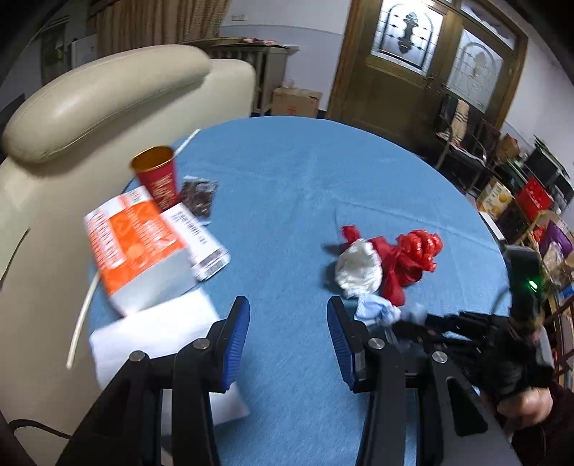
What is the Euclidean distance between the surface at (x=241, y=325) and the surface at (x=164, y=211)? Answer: 26.9 centimetres
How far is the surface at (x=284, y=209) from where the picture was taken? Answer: 33.1 centimetres
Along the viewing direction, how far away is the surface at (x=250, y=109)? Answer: 78.7 centimetres
